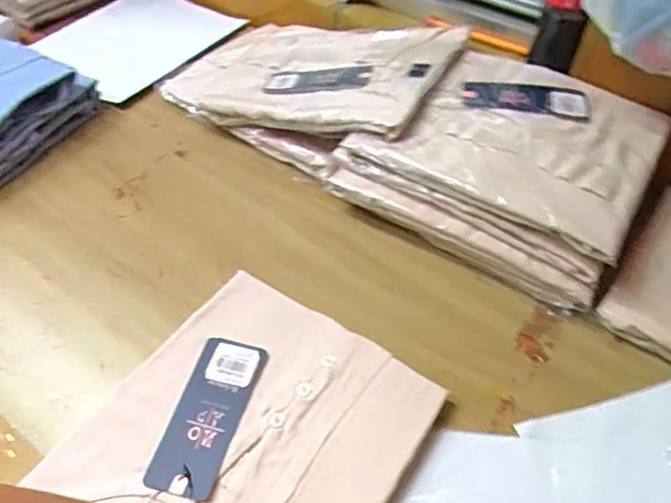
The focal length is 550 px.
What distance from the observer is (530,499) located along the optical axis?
386mm

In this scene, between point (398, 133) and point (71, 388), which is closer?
point (71, 388)

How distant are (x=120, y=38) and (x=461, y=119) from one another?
1.839ft

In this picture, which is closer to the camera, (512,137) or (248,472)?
(248,472)

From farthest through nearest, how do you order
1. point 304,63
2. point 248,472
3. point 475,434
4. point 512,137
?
point 304,63, point 512,137, point 475,434, point 248,472

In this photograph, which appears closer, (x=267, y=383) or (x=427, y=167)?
(x=267, y=383)

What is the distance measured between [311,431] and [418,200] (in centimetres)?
23.1

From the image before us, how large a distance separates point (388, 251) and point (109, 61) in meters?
0.606

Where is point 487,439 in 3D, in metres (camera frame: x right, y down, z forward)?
(0.114, 0.142, 0.416)

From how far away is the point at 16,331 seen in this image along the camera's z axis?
46.8cm

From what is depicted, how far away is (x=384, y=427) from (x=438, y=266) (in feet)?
0.585

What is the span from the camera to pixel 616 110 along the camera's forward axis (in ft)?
1.774

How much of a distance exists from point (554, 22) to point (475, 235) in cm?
24.4

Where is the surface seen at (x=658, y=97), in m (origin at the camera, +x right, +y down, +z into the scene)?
(0.321, -0.154, 0.550)

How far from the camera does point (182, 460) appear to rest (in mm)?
382

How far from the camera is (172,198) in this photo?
58.1 centimetres

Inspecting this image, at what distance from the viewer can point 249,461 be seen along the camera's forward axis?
0.383 metres

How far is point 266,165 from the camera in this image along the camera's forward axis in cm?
61.6

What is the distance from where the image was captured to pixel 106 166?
0.603m

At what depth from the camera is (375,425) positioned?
1.316 ft

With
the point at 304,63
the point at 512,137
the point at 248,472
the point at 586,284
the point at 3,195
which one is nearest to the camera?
the point at 248,472

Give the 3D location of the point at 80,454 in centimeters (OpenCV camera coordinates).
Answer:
(-17.5, 14.0, 38.0)

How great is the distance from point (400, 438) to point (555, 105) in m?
0.357
